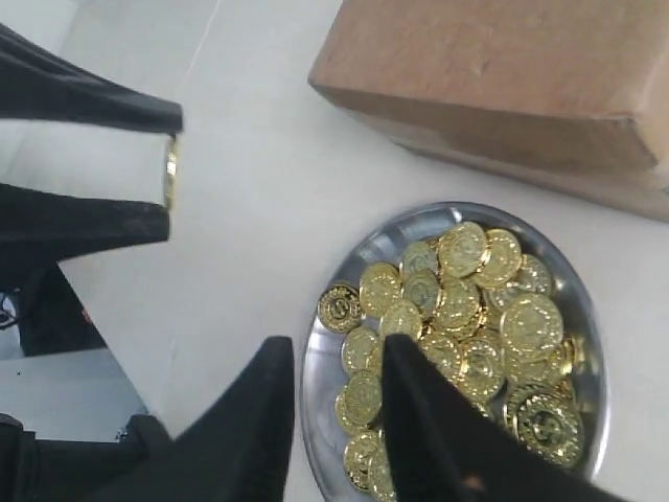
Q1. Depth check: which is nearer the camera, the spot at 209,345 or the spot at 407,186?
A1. the spot at 407,186

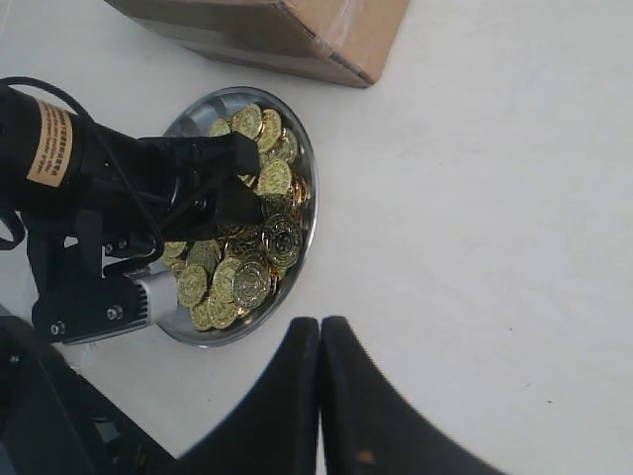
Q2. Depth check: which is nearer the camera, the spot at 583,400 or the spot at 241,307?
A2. the spot at 583,400

